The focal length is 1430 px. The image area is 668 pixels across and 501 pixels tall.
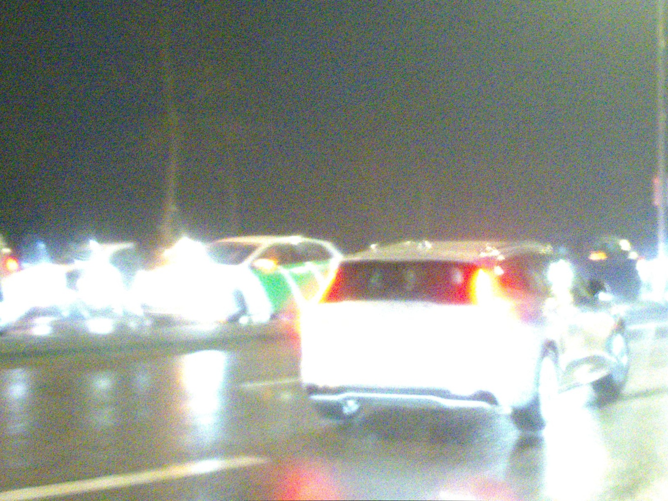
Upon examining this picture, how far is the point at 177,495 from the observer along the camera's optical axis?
325 inches

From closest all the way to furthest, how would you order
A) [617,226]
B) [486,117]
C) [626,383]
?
[626,383], [486,117], [617,226]

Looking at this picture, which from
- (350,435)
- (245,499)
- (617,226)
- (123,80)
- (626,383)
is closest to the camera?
(245,499)

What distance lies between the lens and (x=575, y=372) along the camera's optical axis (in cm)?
1144

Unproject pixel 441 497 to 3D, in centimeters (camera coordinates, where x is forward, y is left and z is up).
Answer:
(831, -62, -143)

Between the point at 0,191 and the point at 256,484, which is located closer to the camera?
the point at 256,484

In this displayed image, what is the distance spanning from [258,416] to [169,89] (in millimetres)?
28047

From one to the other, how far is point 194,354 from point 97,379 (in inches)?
111

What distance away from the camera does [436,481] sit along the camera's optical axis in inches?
355

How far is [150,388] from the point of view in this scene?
13.6 metres

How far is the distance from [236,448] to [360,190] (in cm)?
4932

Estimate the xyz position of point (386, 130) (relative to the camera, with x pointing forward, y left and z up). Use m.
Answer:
(61.78, -2.27, 5.13)

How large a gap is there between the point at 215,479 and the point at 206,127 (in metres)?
32.5

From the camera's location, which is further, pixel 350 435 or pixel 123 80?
pixel 123 80

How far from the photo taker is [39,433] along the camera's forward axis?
10652mm

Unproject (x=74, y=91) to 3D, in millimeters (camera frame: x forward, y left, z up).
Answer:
(46801, 8483, 5173)

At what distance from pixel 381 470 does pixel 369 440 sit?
1.17 m

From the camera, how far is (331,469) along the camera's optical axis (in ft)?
30.5

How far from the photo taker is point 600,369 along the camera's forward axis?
12.0m

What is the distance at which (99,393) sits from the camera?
13.3 meters

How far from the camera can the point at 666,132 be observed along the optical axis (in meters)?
29.3

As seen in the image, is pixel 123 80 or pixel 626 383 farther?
pixel 123 80

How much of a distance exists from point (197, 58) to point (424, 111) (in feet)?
66.7
